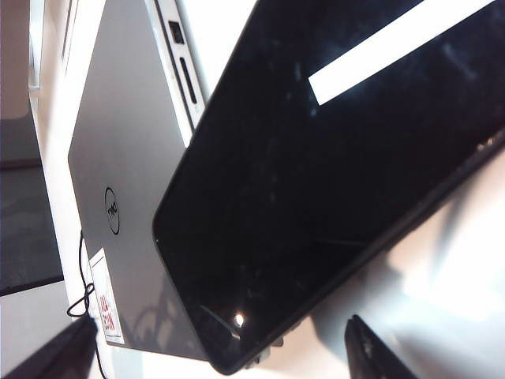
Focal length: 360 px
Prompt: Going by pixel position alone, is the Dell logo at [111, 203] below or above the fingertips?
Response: Above.

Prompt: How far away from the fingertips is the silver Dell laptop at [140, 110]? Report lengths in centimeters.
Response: About 15.2 centimeters.

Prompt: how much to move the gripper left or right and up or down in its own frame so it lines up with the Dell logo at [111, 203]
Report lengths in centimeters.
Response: 11.4 centimeters left; 8.3 centimeters down.

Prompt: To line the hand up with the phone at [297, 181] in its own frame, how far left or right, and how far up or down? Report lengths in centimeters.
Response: 2.0 centimeters right; 2.7 centimeters up.

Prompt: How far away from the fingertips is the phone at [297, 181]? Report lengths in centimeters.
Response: About 4.6 centimeters.

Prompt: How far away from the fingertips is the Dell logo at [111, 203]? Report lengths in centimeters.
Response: About 22.9 centimeters.

